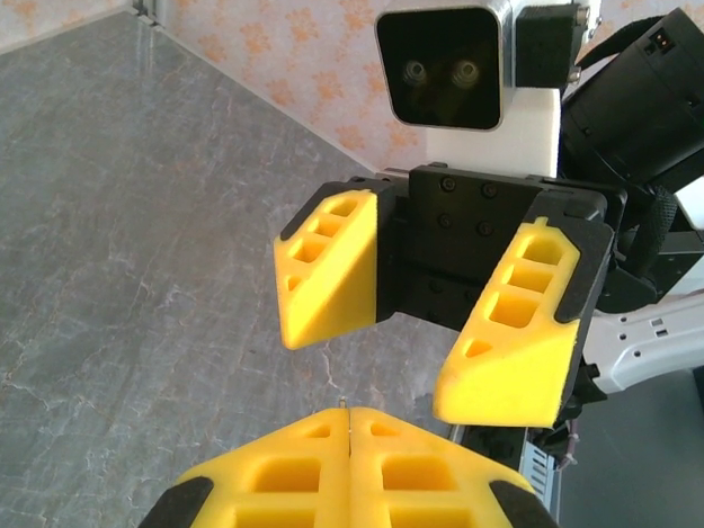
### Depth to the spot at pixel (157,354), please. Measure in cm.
I'd estimate 42.1 centimetres.

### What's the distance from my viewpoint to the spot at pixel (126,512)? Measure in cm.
34.5 centimetres or so.

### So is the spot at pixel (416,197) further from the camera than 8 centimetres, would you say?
yes

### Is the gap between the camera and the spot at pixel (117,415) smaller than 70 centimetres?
yes

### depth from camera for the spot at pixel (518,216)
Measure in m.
That's 0.158 metres.

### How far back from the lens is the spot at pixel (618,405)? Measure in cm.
61.4 centimetres or so.

